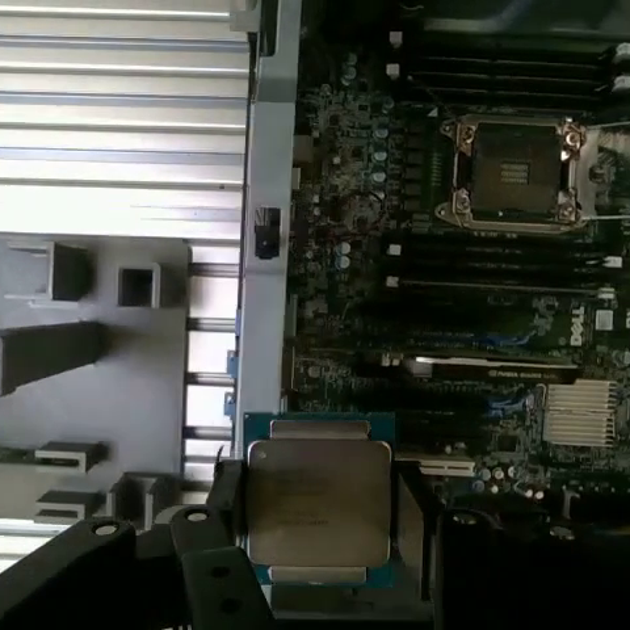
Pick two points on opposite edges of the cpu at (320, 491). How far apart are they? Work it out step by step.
True span ≈ 4.5 cm
Endpoints: (317, 584), (322, 439)
Span in pixels = sqrt((322 - 317)^2 + (584 - 439)^2) = 145 px
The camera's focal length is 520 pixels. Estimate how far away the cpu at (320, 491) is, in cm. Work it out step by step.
Distance = focal length * true span / span in pixels = 520 * 4.5 / 145 = 16.1 cm
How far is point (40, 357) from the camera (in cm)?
28.0
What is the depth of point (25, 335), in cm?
26.0
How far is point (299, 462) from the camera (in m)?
0.155
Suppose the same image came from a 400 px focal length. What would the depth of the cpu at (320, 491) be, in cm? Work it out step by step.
Distance = focal length * true span / span in pixels = 400 * 4.5 / 145 = 12.4 cm
